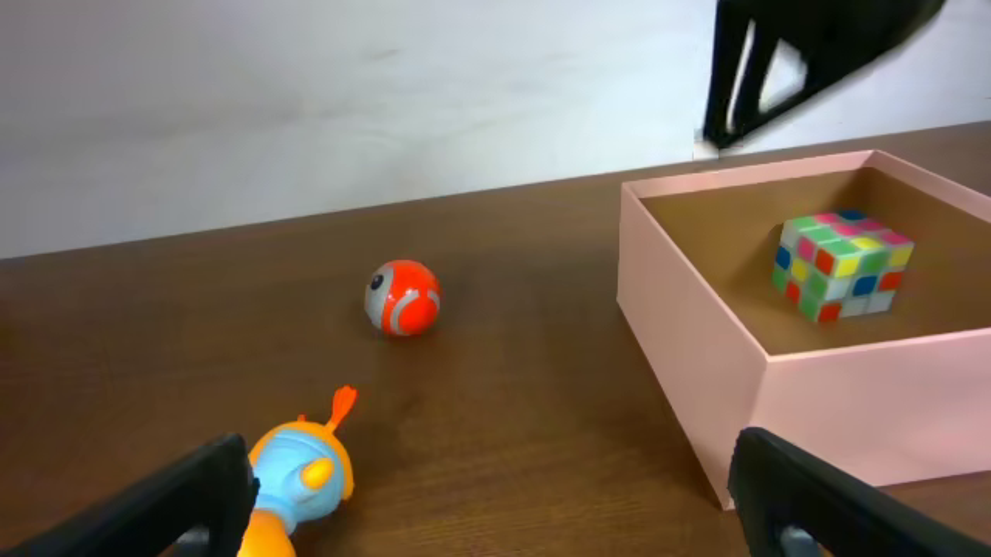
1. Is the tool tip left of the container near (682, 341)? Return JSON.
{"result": true}
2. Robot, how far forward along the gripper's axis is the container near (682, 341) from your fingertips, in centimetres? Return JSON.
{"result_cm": 17.2}
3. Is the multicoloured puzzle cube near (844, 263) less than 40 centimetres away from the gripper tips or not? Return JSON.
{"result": true}
